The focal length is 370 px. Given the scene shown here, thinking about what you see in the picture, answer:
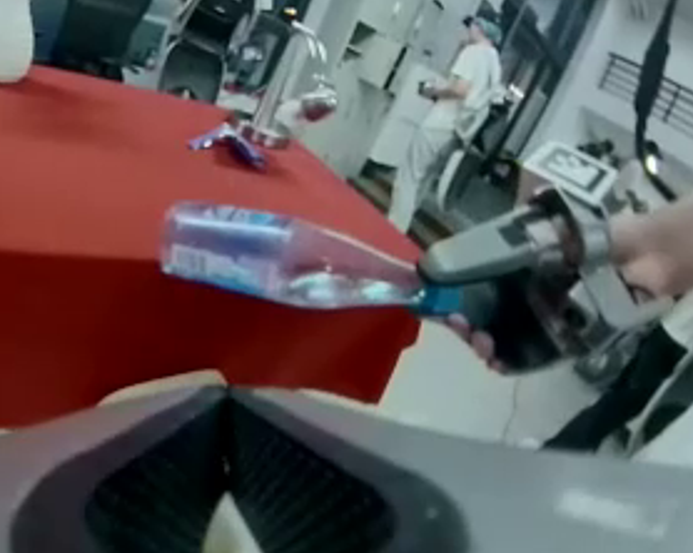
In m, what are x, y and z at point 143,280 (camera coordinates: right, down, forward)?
(-0.174, 0.008, 0.297)

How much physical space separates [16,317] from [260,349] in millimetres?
293

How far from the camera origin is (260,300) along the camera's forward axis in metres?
0.410

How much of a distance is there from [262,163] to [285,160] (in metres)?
0.114

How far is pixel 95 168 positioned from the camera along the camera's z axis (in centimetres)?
34.5

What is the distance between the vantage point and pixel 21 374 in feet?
0.916

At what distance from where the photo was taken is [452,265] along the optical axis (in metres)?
0.267

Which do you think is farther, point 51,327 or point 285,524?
point 51,327

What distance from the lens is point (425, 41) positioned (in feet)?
10.361

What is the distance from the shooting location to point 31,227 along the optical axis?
0.231 m

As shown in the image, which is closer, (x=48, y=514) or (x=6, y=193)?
(x=48, y=514)

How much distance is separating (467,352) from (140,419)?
2238 millimetres

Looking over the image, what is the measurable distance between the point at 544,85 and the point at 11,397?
23.134 ft

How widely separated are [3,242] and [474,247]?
1.145 ft

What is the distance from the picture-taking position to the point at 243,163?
57.9 cm

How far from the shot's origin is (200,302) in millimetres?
356

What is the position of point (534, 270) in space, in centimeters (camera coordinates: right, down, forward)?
(13.6, -0.1, 27.9)

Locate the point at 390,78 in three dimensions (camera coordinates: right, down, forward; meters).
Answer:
(0.468, -1.728, 3.157)

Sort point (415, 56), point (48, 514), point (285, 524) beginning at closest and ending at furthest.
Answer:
point (48, 514)
point (285, 524)
point (415, 56)

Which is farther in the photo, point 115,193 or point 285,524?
point 115,193

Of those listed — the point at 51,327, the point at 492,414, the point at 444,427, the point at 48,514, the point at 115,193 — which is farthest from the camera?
the point at 492,414

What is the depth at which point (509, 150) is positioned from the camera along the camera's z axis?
6.002 metres

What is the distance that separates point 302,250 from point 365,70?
319.6 cm
